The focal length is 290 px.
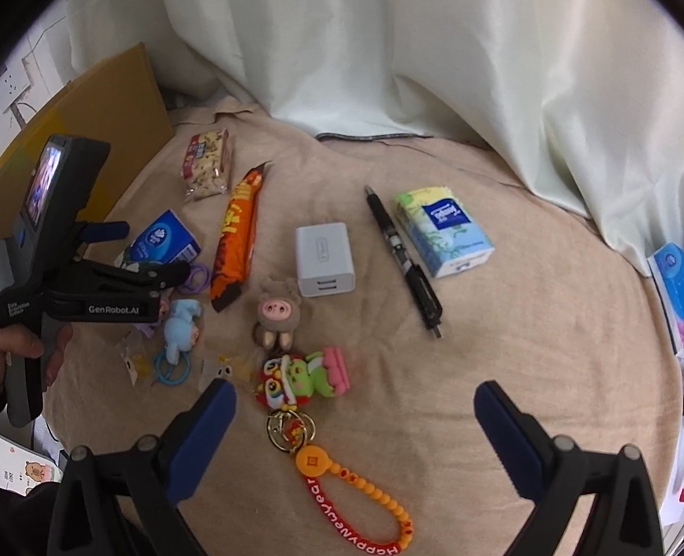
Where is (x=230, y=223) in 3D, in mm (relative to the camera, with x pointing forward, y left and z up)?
(223, 92, 46)

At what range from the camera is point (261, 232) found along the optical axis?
0.249 meters

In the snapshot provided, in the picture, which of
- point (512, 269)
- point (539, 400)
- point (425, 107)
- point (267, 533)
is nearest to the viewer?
point (267, 533)

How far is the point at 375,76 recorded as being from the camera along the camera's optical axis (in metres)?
0.284

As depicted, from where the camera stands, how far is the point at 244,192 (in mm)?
244

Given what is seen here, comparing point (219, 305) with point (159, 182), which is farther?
point (159, 182)

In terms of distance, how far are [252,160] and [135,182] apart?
161 mm

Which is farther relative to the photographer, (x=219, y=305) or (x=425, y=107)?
(x=425, y=107)

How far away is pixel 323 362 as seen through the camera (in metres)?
0.164

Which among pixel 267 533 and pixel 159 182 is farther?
pixel 159 182

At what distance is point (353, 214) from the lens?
0.259 metres

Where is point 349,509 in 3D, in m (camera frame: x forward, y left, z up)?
(0.131, -0.003, -0.137)

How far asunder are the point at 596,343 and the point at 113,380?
43.9cm

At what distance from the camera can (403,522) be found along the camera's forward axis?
0.123m

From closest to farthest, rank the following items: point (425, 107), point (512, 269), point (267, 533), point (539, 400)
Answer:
1. point (267, 533)
2. point (539, 400)
3. point (512, 269)
4. point (425, 107)

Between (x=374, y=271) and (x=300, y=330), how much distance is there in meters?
0.074

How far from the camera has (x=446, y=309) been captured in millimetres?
211

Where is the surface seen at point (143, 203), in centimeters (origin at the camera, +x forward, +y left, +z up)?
(27.3, 23.4, 9.2)

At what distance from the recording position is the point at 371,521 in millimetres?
127

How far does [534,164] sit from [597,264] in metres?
0.136

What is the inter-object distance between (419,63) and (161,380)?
34.5cm

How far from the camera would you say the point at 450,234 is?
20.1cm

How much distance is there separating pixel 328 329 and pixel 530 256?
8.05 inches
